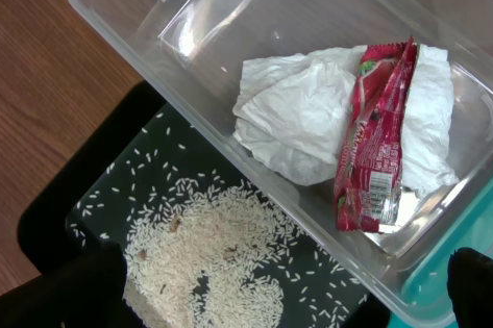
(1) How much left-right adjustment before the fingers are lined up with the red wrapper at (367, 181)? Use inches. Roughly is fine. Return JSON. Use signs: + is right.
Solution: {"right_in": 2}
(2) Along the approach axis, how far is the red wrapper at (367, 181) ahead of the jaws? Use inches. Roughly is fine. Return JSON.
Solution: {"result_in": 5}
